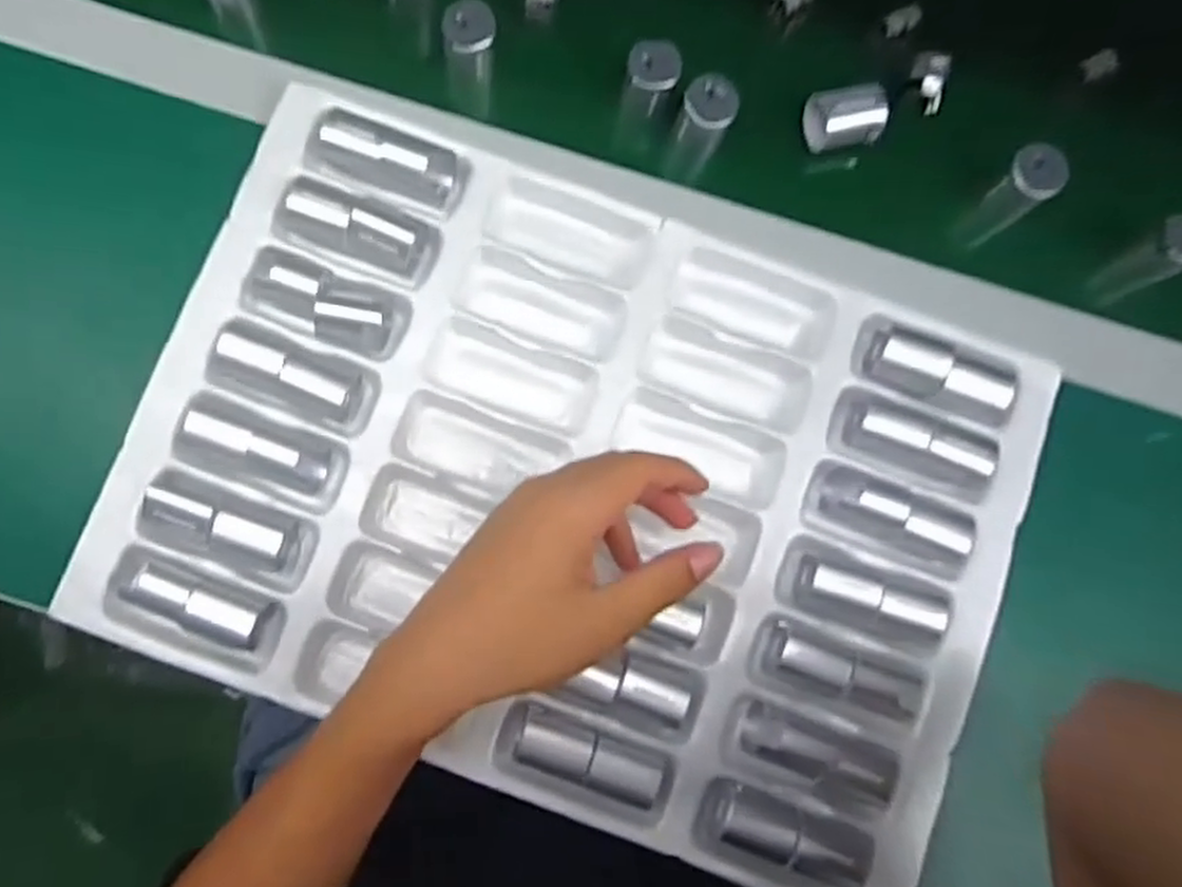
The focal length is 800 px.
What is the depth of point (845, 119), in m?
0.459
